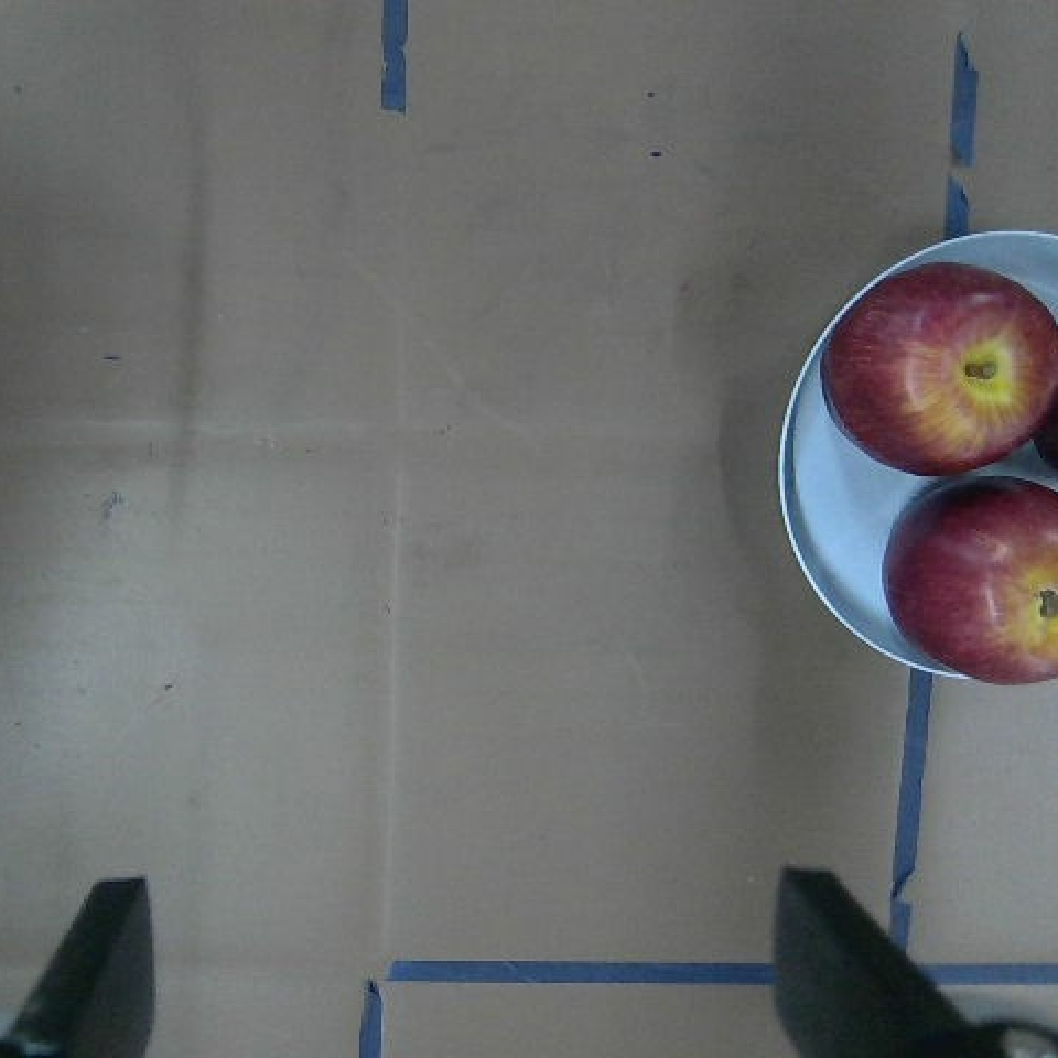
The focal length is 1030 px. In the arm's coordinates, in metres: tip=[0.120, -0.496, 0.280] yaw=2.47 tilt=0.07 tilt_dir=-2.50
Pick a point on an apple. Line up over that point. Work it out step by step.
Apple: at (942, 364)
Going straight down, the gripper lands at: (401, 632)
Error right in the image ≈ 0.189 m
Error up in the image ≈ 0.101 m
Image right, in the arm's axes = (cos(yaw), sin(yaw)) = (cos(2.47), sin(2.47)) = (-0.783, 0.622)
Image up, in the arm's axes = (-sin(yaw), cos(yaw)) = (-0.622, -0.783)
Move = error right × image right + error up × image up = 0.189 × (-0.783, 0.622) + 0.101 × (-0.622, -0.783) = (-0.211, 0.038) m
Target = tip + move = (0.120, -0.496) + (-0.211, 0.038) = (-0.091, -0.458) m
Distance to move = √((-0.211)² + 0.038²) = 0.214 m
Lined up to begin with (within 0.02 m)? 0.214 ≥ 0.02, so no
